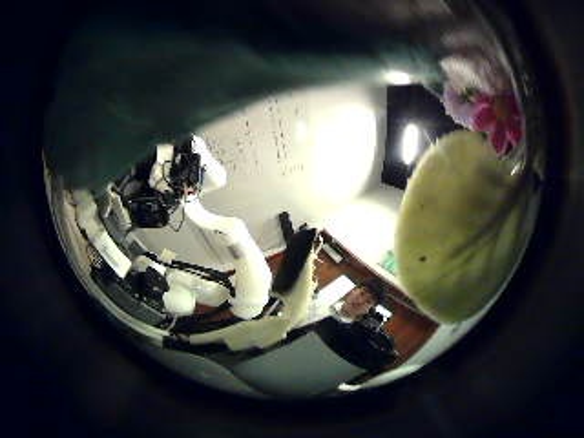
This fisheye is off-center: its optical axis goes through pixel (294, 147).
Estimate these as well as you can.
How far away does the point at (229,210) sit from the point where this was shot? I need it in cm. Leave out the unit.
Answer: 112.2
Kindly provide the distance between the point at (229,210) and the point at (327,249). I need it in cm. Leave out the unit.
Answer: 116.9
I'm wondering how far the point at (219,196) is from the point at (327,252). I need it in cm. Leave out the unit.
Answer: 130.2
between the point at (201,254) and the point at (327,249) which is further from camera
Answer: point at (327,249)
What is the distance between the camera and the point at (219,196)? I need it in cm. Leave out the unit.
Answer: 107.2
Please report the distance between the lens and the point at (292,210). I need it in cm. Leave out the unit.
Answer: 145.5
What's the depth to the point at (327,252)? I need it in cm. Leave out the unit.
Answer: 130.7
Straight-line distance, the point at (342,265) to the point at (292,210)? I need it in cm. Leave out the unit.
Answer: 83.9
